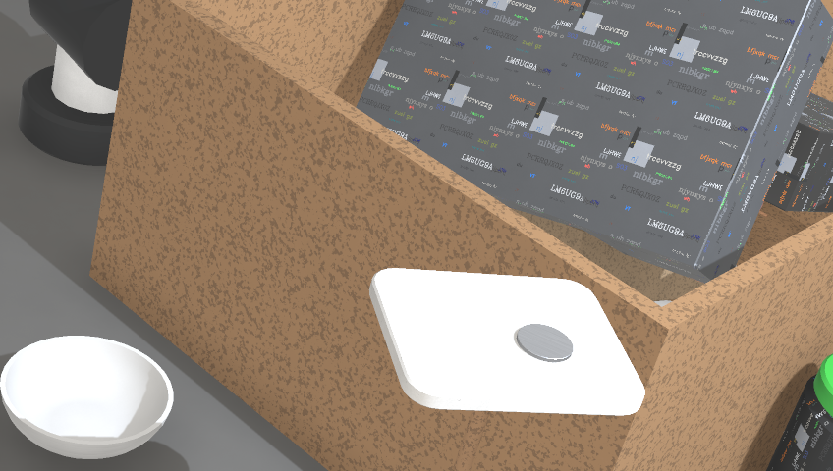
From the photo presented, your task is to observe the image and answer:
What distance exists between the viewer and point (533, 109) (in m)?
1.038

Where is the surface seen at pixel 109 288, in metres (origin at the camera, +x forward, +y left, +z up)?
(1.053, 0.204, -0.036)

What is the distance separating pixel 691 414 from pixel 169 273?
1.140ft

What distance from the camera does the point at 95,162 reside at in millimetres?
1176

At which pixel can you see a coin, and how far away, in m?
[544, 342], 0.685 m

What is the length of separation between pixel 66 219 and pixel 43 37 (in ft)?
0.908

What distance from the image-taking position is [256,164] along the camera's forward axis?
0.924m

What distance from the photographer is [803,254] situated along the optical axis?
85.9cm

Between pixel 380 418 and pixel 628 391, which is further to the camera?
pixel 380 418

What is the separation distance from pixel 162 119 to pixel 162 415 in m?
0.184

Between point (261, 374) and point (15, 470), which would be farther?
point (261, 374)

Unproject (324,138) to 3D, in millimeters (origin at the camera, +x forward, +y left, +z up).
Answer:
(881, 51, 54)

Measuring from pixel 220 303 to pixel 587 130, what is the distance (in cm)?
25.8

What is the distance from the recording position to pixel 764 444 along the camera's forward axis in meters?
1.006

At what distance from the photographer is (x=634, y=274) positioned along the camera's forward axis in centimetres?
105.1

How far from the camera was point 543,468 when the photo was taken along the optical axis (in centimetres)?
83.8

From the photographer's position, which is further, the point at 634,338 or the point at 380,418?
the point at 380,418

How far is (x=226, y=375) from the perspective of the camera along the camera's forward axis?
0.995m
